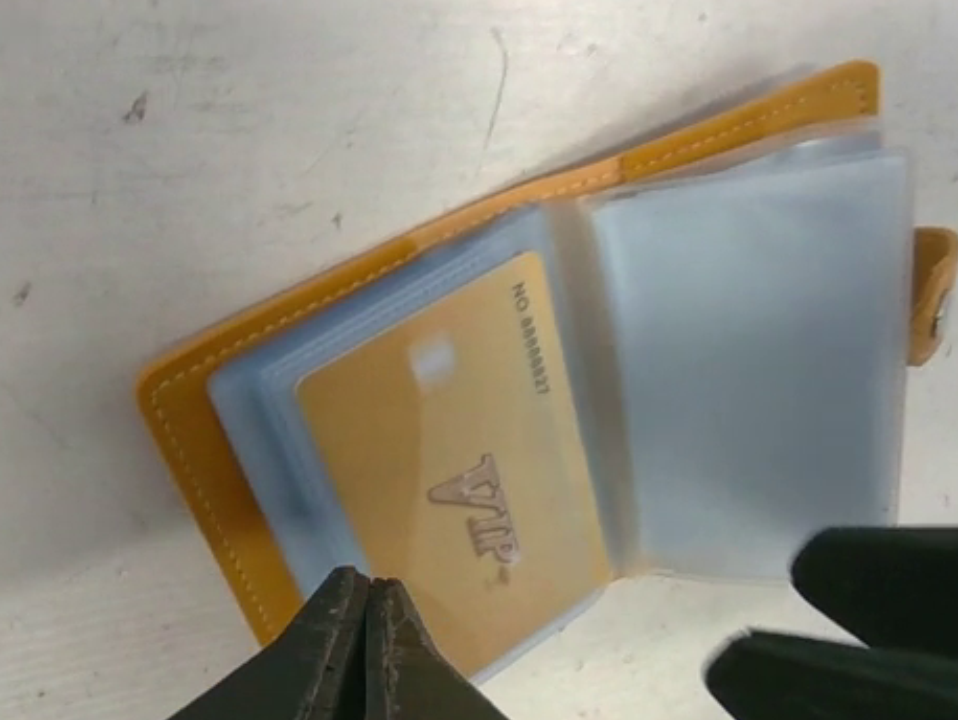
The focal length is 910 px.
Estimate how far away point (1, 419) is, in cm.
15.0
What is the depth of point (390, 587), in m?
0.136
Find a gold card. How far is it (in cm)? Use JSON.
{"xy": [438, 407], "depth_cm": 17.1}
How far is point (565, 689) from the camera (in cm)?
24.6
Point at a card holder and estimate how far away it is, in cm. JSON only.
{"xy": [321, 407], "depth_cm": 15.9}
